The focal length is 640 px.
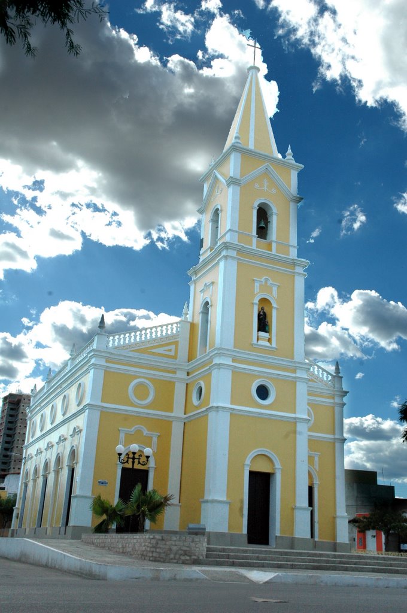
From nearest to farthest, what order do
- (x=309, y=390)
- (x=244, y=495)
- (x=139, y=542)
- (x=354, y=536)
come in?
(x=139, y=542)
(x=244, y=495)
(x=309, y=390)
(x=354, y=536)

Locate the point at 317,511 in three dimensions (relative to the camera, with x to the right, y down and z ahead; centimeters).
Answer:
(489, 880, 2764)

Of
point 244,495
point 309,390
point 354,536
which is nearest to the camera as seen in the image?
point 244,495

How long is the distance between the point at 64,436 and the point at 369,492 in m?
33.6

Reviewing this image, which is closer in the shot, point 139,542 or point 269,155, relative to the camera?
point 139,542

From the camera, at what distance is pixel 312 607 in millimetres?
9312

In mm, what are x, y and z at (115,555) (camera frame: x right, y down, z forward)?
(-2298, 6490, 16766)

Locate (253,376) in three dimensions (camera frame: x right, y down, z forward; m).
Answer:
(2.06, 2.90, 26.58)

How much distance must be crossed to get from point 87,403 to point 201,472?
5.47 meters

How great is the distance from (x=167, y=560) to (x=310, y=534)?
11516mm

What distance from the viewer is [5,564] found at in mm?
17297

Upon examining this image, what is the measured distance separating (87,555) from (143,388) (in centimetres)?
1276

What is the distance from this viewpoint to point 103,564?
13.0 m

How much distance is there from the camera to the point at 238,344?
26.8m

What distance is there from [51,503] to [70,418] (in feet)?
14.7

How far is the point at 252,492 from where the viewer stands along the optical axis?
25500mm

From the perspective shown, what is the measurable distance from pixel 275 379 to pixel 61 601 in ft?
62.5

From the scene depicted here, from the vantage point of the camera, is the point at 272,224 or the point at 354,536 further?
the point at 354,536

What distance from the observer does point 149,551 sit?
1628 centimetres

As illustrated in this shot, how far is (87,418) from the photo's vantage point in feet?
86.2

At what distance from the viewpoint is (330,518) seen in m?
27.8

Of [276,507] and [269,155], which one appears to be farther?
[269,155]

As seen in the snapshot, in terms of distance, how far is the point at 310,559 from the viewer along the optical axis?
19688 mm
